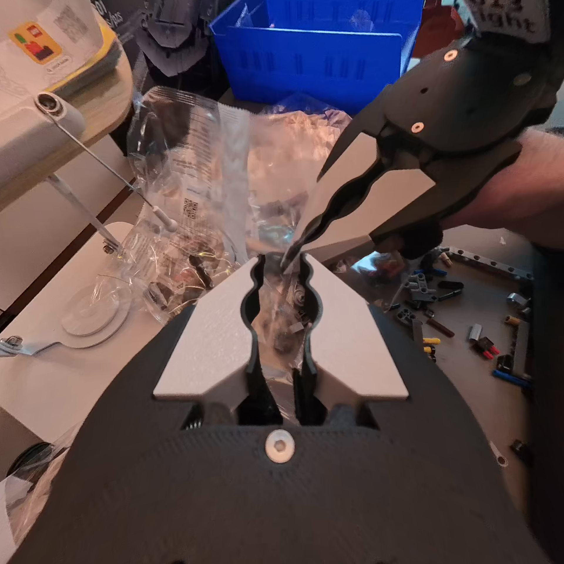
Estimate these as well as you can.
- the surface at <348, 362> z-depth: 2.8 inches
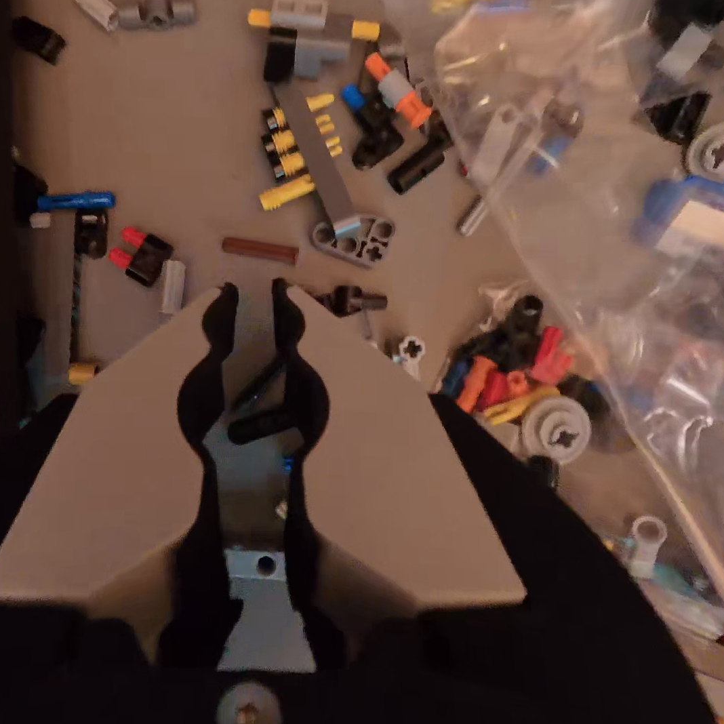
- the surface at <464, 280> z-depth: 7.0 inches
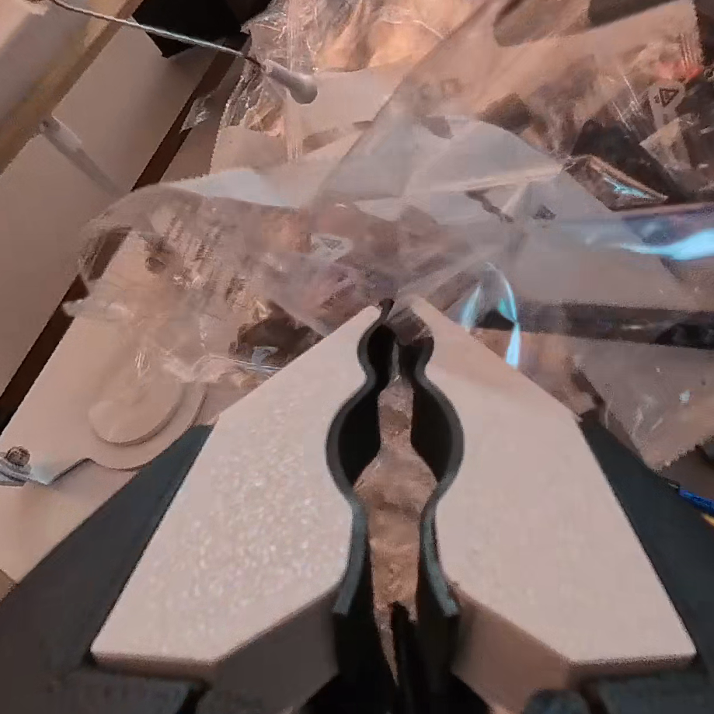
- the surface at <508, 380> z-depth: 4.0 inches
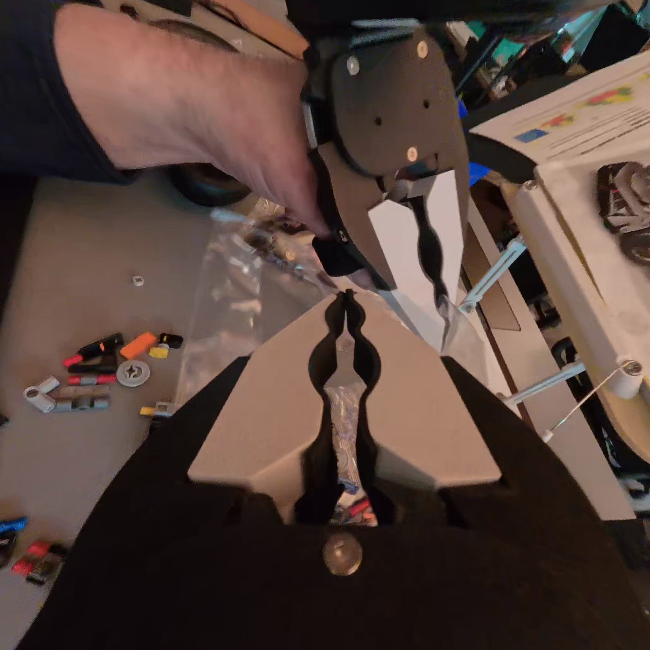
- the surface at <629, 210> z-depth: 10.2 inches
